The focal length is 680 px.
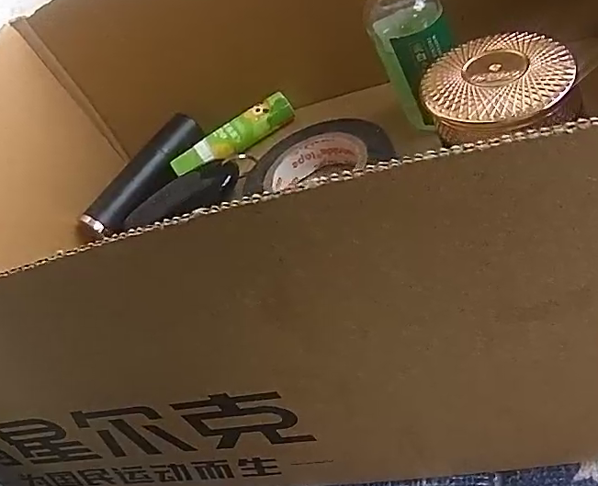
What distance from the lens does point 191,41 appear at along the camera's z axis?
325mm

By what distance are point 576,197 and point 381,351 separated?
5.5cm

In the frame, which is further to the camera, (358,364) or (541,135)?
(358,364)

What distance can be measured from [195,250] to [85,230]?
0.219 metres

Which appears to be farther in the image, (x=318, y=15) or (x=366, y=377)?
(x=318, y=15)

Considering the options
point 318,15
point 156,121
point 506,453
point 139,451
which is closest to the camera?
point 506,453

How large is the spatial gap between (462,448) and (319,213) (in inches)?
3.47

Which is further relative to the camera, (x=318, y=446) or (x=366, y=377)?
(x=318, y=446)

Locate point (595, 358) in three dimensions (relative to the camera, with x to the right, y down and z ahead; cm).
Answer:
(6.2, 2.1, 13.3)

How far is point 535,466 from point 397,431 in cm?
4.3

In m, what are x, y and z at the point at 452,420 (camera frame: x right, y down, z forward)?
(0.037, 0.041, 0.158)

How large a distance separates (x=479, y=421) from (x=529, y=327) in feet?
0.126

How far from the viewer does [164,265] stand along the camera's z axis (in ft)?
0.416

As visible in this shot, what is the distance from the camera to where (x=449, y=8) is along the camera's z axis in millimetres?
296

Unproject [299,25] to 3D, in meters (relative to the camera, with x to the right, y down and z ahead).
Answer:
(0.002, -0.103, 0.312)

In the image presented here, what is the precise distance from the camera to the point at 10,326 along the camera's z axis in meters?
0.148

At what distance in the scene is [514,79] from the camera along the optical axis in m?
0.220

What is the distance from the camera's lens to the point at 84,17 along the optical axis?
31.9cm

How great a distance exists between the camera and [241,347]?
0.145 metres

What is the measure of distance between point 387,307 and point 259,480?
0.095 m

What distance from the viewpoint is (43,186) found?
314mm

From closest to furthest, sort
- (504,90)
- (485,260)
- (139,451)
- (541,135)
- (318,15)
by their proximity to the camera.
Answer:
(541,135) < (485,260) < (139,451) < (504,90) < (318,15)

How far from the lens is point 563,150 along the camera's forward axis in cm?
9.6
